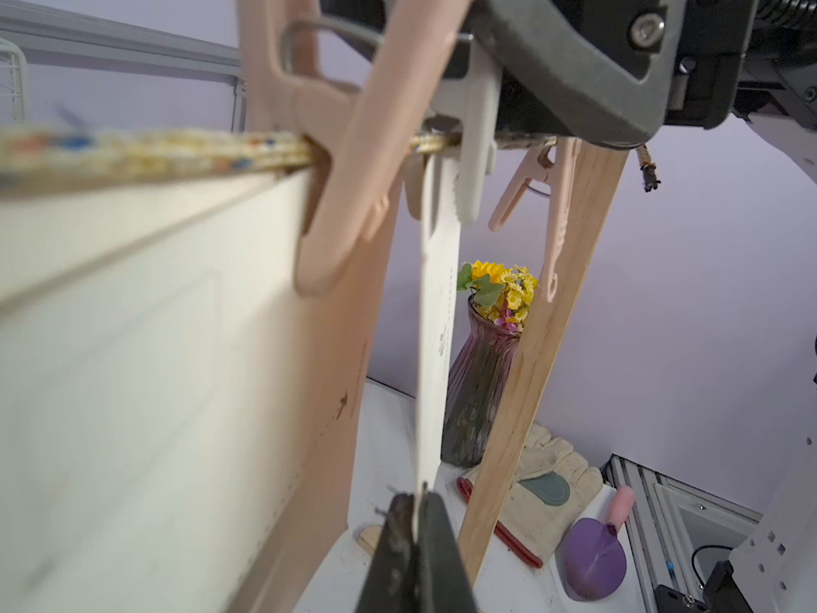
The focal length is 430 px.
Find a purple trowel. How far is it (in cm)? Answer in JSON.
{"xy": [596, 563], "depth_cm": 51.2}
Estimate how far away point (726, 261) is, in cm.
60.3
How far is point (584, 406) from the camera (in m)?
0.718
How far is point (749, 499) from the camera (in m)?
0.706
